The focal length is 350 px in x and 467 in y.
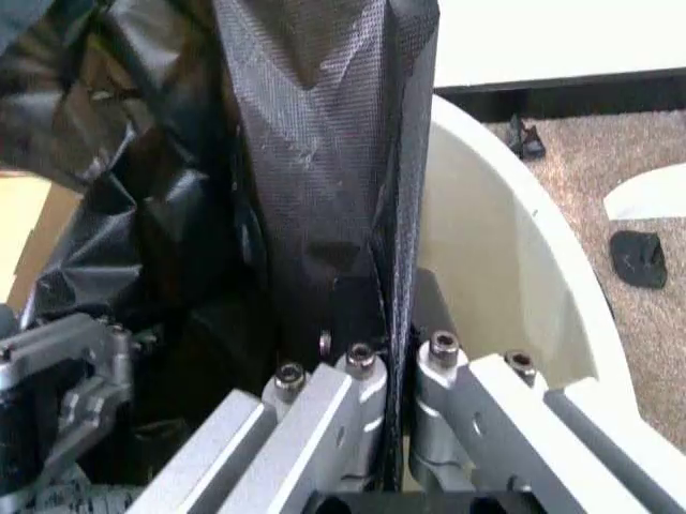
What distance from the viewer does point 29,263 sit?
0.439 m

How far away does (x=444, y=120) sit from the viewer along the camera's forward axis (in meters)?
0.206
